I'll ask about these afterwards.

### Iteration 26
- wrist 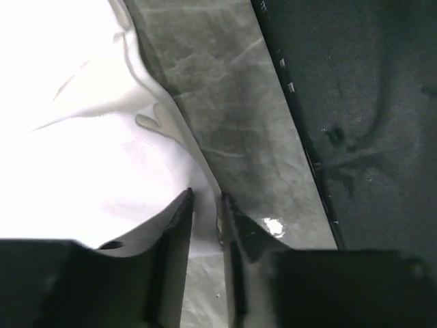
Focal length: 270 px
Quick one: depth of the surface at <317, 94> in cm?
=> 12.3 cm

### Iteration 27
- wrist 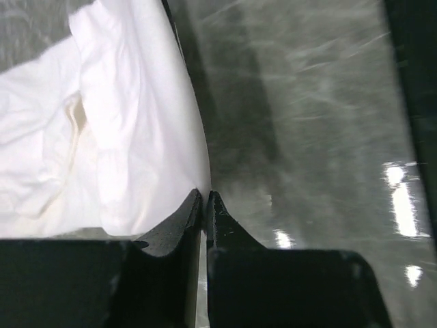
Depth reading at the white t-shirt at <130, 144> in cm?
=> 26.5 cm
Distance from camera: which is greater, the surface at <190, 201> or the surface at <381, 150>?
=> The surface at <381, 150>
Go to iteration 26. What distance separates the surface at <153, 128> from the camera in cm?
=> 13.6 cm
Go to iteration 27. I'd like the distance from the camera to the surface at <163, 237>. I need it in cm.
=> 8.3 cm
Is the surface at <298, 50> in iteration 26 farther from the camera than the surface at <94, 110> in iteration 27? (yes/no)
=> No
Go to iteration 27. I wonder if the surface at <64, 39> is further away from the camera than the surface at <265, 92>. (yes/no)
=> Yes
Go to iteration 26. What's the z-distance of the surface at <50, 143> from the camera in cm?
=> 16.1 cm
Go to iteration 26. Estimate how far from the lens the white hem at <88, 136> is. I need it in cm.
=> 15.0 cm
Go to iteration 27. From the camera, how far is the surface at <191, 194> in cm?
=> 13.5 cm
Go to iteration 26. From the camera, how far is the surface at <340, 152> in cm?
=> 12.9 cm
